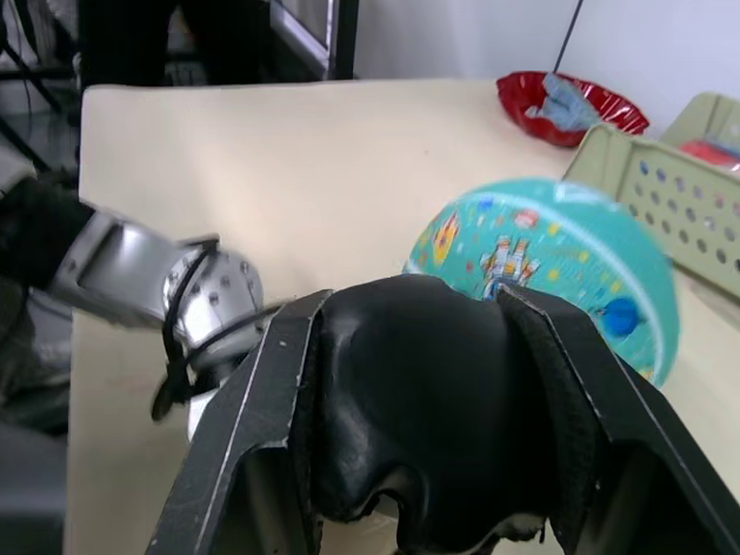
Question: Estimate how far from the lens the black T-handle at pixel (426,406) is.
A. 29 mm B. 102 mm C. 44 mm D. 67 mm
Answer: D

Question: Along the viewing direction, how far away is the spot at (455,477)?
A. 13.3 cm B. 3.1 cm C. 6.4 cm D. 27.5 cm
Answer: C

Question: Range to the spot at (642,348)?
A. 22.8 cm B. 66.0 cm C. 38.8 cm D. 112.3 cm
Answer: A

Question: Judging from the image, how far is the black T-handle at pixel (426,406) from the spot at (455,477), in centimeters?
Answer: 1.0 cm.

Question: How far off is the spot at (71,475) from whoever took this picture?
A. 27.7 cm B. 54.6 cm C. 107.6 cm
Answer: A

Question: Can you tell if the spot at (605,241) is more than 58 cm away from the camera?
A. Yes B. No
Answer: B

